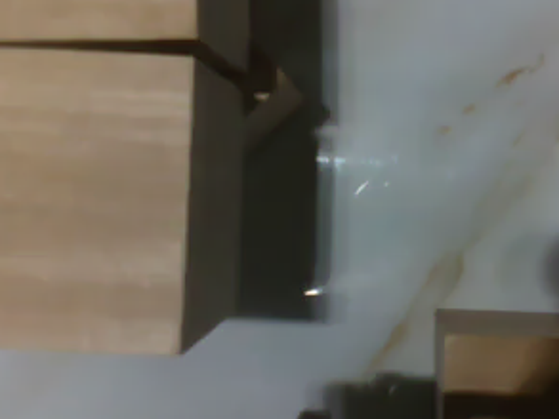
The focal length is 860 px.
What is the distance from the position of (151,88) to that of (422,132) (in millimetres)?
123

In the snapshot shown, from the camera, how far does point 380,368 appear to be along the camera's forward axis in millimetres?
267

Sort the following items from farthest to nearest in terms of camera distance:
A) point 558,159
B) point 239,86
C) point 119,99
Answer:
1. point 558,159
2. point 239,86
3. point 119,99

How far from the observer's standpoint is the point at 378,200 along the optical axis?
26.6 centimetres

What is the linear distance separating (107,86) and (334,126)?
0.116 m

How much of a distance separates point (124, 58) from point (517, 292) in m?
0.152

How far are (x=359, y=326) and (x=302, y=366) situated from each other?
0.072 feet

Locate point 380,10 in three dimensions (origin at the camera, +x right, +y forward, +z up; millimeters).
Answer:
(31, 265, 62)

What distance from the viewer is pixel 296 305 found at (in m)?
0.270

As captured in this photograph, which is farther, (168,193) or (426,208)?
(426,208)

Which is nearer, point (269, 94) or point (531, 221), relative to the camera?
point (269, 94)

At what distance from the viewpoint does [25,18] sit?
0.532ft

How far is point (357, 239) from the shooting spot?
0.876 feet

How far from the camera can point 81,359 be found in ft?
0.910

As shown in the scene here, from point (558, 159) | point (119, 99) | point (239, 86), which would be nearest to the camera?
point (119, 99)

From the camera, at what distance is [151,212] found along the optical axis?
0.534 ft

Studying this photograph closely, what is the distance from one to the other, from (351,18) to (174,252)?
13.0 centimetres

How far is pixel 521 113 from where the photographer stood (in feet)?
0.855

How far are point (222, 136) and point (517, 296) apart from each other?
120 mm

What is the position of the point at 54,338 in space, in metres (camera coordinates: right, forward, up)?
(-0.041, 0.163, -0.024)

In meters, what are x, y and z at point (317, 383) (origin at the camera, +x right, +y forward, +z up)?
(0.012, 0.269, -0.054)

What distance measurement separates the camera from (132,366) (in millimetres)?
276
